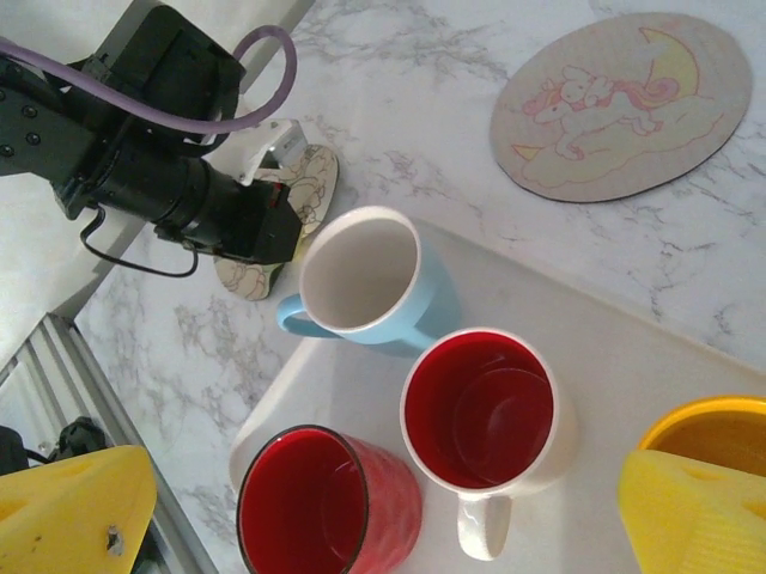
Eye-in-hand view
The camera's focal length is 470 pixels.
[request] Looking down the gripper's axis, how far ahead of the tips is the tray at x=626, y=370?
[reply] Approximately 17.1 cm
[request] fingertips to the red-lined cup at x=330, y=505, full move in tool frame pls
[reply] Left by 3.9 cm, down by 20.3 cm, forward by 16.7 cm
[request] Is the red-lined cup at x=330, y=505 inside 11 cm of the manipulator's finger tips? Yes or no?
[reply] No
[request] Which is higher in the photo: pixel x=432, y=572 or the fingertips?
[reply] The fingertips
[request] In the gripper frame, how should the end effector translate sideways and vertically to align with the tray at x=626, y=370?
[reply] Right by 14.6 cm, down by 9.1 cm
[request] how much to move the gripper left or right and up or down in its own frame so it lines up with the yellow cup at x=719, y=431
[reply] Right by 16.0 cm, down by 8.3 cm
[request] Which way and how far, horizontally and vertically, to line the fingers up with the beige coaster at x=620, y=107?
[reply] Right by 17.8 cm, up by 5.1 cm
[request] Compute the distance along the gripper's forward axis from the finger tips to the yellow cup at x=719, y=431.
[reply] Approximately 10.7 cm
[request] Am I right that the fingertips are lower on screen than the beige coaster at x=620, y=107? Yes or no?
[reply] Yes
